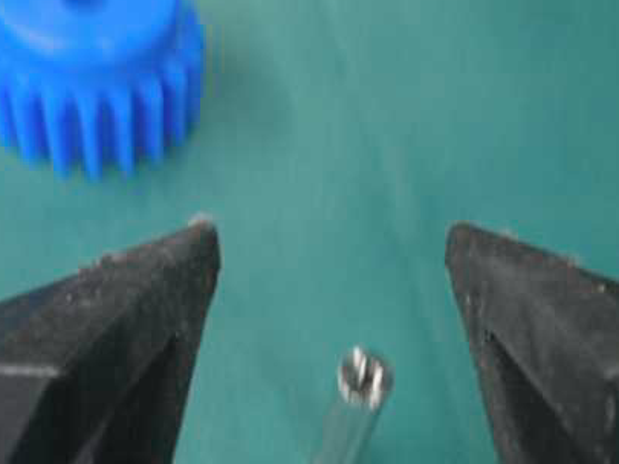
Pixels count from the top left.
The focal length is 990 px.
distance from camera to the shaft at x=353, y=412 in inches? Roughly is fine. 8 in
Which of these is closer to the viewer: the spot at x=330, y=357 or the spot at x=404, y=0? The spot at x=330, y=357
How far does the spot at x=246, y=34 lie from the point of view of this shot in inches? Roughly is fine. 13 in
